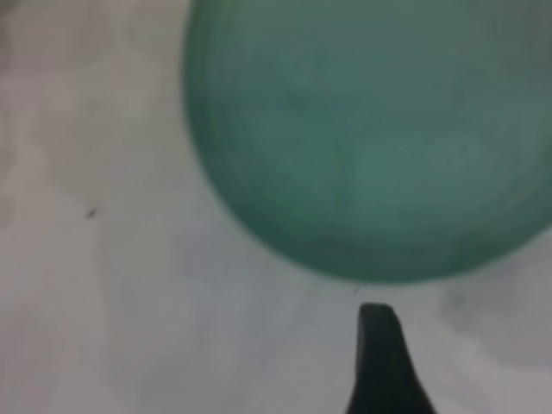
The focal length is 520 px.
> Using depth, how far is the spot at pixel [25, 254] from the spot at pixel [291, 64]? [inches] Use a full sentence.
The distance of the spot at pixel [25, 254] from the spot at pixel [291, 64] is about 8.6 inches.
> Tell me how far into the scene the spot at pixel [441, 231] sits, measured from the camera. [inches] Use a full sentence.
The spot at pixel [441, 231] is at a depth of 9.2 inches.
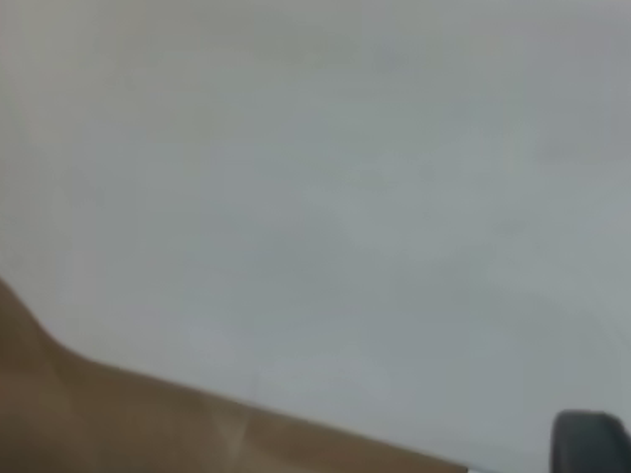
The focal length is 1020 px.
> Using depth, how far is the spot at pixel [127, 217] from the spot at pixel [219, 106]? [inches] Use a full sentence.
The distance of the spot at pixel [127, 217] from the spot at pixel [219, 106] is about 2.4 inches.
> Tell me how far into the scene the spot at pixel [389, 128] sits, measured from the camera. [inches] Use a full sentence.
The spot at pixel [389, 128] is at a depth of 16.6 inches.
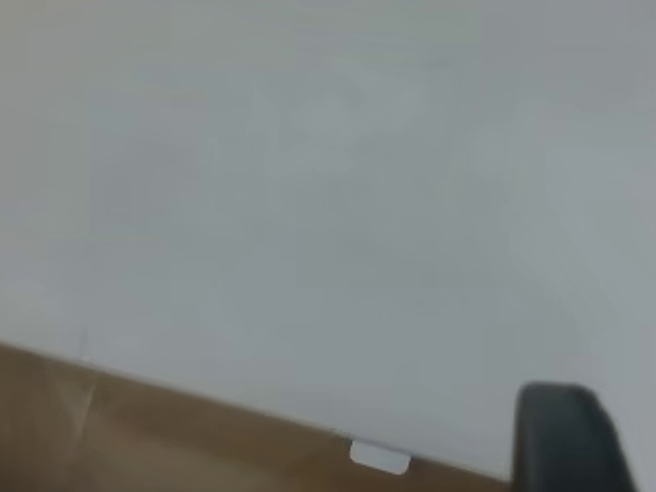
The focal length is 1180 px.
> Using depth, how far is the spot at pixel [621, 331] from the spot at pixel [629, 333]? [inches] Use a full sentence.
The distance of the spot at pixel [621, 331] from the spot at pixel [629, 333] is about 0.1 inches.
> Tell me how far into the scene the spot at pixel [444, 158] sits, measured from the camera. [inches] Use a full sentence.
The spot at pixel [444, 158] is at a depth of 16.2 inches.
